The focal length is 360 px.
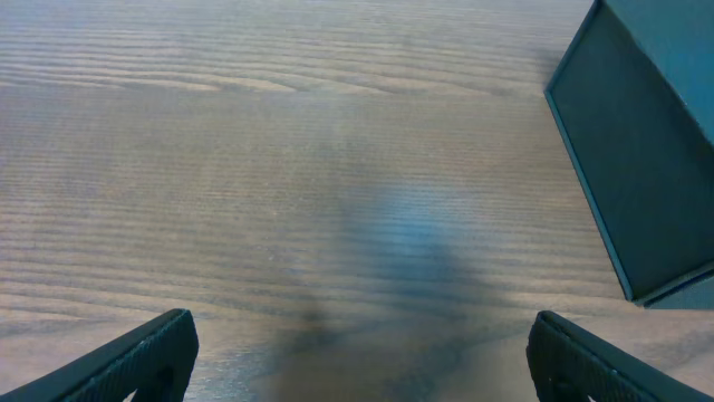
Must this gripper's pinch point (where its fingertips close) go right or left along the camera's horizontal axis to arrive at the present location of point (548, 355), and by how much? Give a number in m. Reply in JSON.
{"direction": "right", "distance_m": 0.046}

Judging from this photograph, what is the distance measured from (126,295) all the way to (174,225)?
0.151 ft

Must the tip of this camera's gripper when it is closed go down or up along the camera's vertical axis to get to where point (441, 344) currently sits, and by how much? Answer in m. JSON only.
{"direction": "down", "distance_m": 0.040}

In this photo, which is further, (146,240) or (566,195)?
(566,195)

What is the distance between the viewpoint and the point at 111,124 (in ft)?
0.864

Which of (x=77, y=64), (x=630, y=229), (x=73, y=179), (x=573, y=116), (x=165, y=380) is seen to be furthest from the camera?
(x=77, y=64)

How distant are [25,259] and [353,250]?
18.7 centimetres

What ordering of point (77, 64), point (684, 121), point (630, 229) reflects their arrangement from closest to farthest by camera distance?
point (684, 121) → point (630, 229) → point (77, 64)

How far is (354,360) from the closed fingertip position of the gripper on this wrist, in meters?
0.097

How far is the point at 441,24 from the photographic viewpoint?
0.351 metres

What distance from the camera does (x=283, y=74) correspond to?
0.300 m

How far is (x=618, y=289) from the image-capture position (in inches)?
8.09

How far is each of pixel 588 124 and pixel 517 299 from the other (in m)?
0.132

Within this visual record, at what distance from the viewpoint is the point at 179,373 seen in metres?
0.088

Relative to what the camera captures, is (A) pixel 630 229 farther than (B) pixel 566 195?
No

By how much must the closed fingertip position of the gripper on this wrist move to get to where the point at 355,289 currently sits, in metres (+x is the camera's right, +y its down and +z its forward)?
(-0.002, 0.015, 0.106)

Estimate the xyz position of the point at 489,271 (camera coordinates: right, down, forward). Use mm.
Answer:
(75, 40, 209)

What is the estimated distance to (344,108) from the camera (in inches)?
11.01

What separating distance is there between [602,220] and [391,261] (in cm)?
13.8

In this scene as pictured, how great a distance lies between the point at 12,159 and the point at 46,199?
0.049 metres

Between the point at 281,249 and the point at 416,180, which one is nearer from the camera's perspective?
the point at 281,249

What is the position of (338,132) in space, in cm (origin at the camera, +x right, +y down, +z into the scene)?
(-1.6, -5.1, 26.6)

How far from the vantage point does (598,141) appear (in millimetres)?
231

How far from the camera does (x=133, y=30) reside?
327 millimetres

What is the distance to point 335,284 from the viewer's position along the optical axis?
0.202 meters

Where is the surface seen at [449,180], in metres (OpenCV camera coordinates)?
(0.060, -0.014, 0.245)

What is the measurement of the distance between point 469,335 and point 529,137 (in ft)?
0.519
